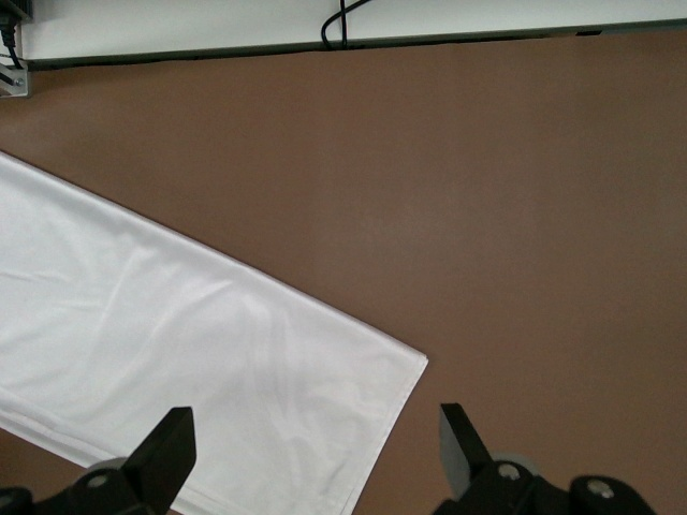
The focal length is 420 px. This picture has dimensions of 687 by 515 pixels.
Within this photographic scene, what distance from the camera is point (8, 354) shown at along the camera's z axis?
59.7cm

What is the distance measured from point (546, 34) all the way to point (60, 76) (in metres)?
0.742

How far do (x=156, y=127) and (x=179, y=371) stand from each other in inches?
14.29

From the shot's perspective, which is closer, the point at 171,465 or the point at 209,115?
the point at 171,465

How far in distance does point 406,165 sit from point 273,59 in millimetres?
257

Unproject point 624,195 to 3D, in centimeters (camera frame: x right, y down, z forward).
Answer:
(42.0, -9.6, 62.1)

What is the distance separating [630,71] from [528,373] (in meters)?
0.486

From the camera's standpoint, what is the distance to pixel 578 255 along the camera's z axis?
0.617m

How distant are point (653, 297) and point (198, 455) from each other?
0.711 m

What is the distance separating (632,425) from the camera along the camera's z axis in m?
0.608

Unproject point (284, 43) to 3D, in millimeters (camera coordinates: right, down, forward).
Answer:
(-92, -327, 625)

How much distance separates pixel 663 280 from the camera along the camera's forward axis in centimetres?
61.7

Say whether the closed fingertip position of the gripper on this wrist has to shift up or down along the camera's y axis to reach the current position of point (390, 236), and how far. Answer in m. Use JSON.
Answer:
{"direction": "up", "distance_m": 0.093}

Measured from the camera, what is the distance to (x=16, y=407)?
59.3cm

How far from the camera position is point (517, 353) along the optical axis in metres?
0.610

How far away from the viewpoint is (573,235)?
0.618 m

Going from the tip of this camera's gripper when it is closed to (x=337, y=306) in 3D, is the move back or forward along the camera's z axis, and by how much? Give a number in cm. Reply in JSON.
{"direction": "forward", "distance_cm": 44.5}

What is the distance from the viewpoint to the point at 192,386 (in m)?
0.599

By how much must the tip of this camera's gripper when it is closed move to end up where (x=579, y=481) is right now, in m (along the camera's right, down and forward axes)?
(0.067, -0.006, -0.064)

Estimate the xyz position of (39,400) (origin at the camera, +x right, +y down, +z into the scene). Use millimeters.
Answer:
(-444, 205, 595)

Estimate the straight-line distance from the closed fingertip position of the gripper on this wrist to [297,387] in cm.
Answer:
45.9

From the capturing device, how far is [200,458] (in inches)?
23.45

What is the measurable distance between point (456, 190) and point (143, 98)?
48.8 centimetres

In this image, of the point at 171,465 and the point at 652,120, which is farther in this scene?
the point at 652,120
